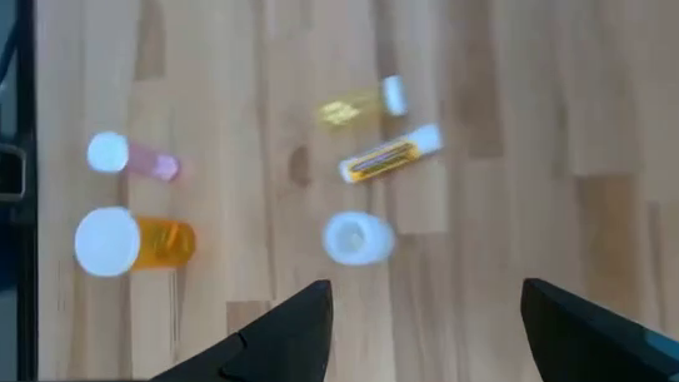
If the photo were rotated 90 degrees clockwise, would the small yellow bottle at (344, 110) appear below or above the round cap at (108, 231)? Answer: Below.
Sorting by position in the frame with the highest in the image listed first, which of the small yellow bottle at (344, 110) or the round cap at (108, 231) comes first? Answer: The small yellow bottle.
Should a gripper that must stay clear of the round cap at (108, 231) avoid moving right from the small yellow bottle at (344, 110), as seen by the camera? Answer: No.
